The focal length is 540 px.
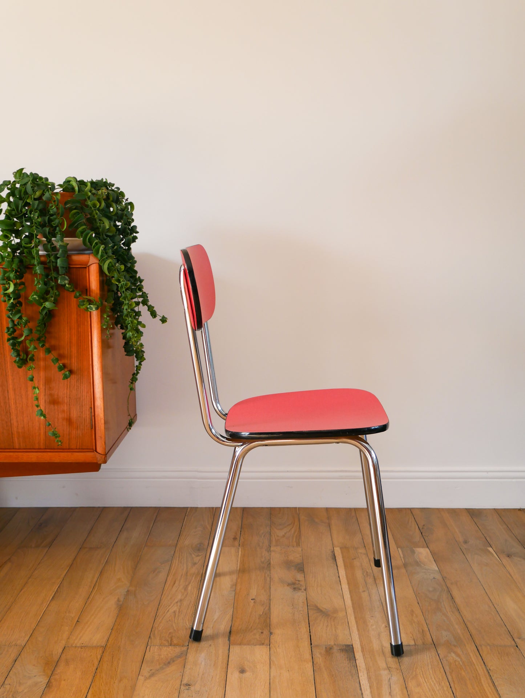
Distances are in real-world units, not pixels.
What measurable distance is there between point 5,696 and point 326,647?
2.21ft

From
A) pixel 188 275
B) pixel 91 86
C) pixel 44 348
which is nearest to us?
pixel 188 275

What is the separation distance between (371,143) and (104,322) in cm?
102

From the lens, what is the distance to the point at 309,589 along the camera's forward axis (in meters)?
1.43

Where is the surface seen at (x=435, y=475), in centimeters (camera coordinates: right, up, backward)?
(60, -44, -188)

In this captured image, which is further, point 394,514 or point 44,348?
point 394,514

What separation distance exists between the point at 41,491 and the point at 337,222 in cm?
139

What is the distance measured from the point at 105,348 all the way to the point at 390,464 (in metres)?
1.06

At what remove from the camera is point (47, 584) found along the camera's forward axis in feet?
4.78

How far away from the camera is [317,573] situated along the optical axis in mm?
1502

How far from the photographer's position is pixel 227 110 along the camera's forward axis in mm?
1728

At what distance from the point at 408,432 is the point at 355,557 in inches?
19.7

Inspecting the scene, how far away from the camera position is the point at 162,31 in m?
1.69

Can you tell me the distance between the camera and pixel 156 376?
188 cm

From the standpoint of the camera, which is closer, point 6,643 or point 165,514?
point 6,643

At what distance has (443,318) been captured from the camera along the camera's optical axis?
1826 millimetres

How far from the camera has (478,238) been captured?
1.78 m

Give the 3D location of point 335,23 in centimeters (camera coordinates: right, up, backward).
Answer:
(23, 101, -167)

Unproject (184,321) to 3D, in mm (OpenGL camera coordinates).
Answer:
(-267, 95, -1840)

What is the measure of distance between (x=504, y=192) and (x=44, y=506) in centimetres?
190

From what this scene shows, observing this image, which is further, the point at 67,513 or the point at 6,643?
the point at 67,513

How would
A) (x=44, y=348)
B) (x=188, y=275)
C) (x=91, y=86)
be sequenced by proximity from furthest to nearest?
(x=91, y=86)
(x=44, y=348)
(x=188, y=275)

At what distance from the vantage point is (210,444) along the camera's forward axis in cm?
191
